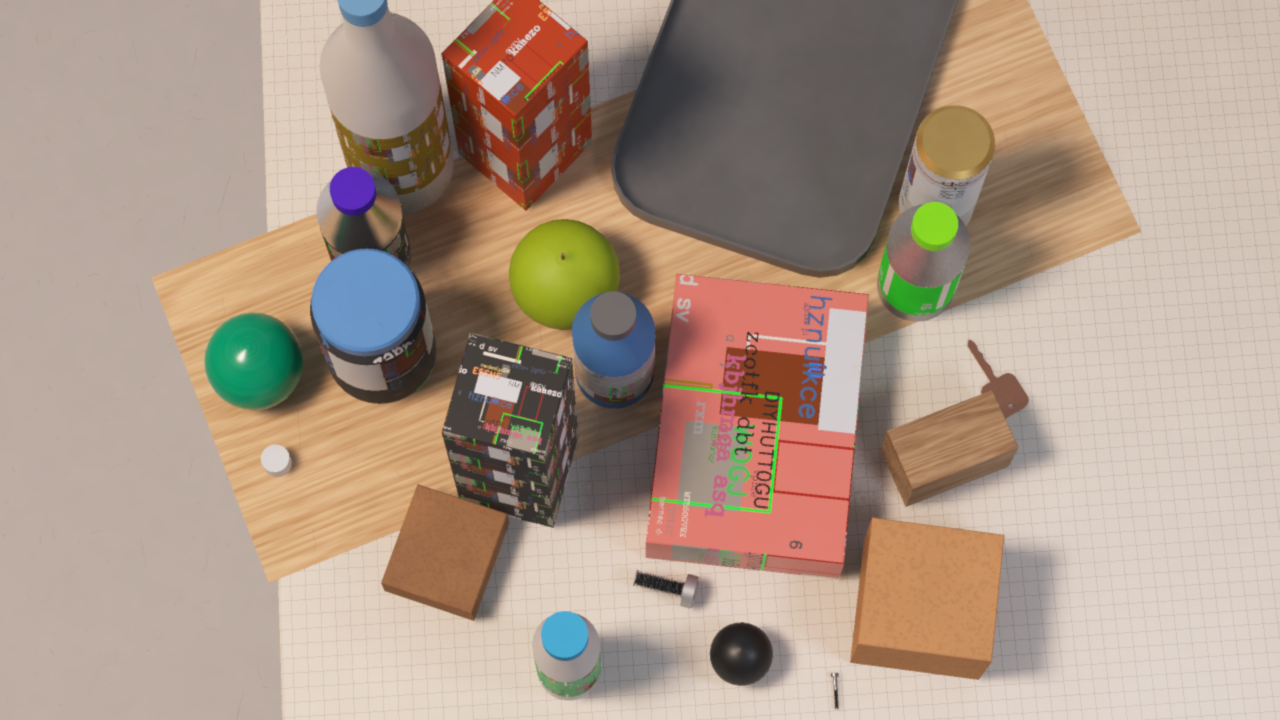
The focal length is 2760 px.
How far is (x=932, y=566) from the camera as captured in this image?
1.82m

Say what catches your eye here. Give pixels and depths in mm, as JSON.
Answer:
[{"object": "bottle", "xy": [567, 655], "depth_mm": 1751}, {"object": "box", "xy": [927, 599], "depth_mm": 1817}]

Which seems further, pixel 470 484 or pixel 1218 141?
pixel 1218 141

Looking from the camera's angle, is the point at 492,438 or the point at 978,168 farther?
the point at 978,168

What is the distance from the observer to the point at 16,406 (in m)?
2.88

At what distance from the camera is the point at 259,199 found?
294.5 cm

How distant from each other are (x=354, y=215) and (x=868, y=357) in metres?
0.38

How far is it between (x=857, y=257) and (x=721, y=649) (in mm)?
301

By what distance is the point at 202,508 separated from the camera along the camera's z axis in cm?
285.1

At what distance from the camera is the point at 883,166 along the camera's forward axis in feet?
6.48

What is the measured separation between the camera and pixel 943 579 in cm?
182.0

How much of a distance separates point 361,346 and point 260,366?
97 mm

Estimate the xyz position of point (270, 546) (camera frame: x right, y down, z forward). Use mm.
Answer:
(-254, 128, 1900)

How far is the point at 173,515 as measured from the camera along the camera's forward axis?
9.345ft

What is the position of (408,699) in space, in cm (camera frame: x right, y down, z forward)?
(-15.7, 23.0, 187.1)

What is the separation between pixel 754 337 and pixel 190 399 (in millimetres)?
1136

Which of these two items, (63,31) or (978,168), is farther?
(63,31)

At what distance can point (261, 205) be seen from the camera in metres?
2.94
